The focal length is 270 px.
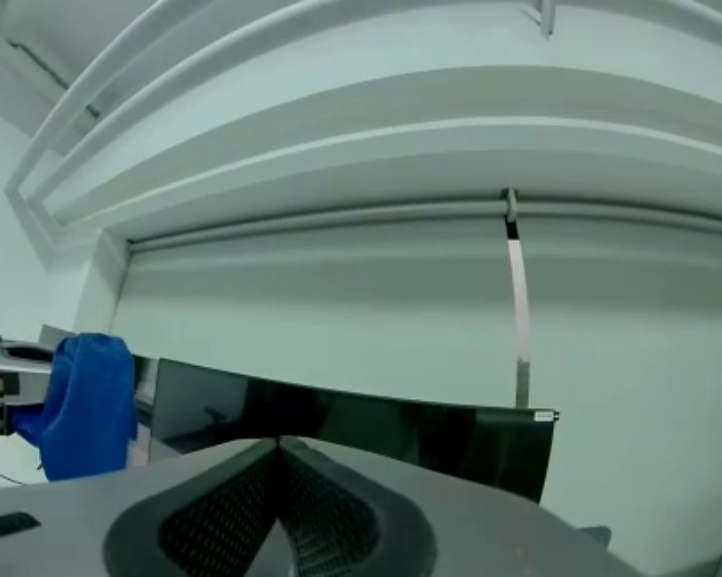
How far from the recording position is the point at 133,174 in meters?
0.973

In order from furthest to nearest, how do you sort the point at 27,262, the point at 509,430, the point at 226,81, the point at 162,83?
1. the point at 27,262
2. the point at 226,81
3. the point at 162,83
4. the point at 509,430

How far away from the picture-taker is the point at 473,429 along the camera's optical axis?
29.8 centimetres

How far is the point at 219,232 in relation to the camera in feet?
3.421

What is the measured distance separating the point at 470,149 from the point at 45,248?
2.618 metres

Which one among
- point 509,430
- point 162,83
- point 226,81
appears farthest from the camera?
point 226,81

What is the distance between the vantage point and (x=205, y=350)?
900 millimetres

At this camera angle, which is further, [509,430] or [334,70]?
[334,70]

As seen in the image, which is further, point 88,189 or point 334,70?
point 88,189

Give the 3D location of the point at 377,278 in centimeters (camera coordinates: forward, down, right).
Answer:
(87.0, -3.1, 5.1)

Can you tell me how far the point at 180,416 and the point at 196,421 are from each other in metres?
0.044

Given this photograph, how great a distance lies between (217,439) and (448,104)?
3.405 feet

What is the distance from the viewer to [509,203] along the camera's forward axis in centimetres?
81.8

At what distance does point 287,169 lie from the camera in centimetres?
81.8

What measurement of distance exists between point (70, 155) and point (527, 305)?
201.1 centimetres

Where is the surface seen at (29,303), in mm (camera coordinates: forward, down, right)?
(983, 59, -2260)

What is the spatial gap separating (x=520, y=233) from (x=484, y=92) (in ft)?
1.393

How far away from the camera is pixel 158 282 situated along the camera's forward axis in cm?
108.6

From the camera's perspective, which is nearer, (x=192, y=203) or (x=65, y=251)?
(x=192, y=203)

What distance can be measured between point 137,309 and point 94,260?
401mm

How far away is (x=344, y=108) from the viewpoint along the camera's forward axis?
805 millimetres

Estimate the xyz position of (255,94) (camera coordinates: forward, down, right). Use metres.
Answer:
(0.839, -0.730, -0.341)

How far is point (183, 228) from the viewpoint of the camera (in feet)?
3.607
